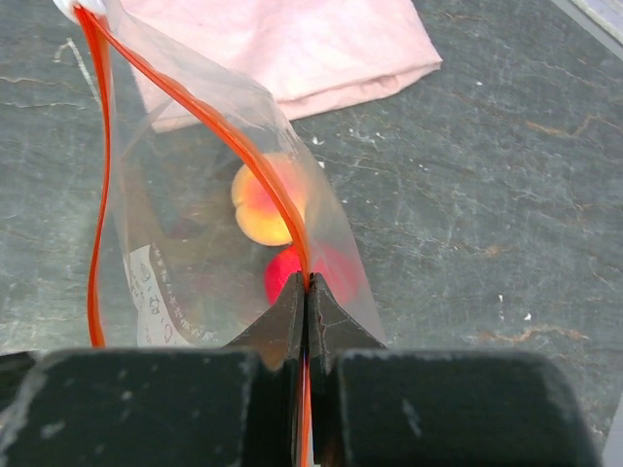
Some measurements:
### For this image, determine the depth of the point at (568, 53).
19.3 inches

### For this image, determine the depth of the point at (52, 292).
12.8 inches

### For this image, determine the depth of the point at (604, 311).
19.4 inches

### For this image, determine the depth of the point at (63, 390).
1.3 inches

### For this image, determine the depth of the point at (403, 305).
16.3 inches

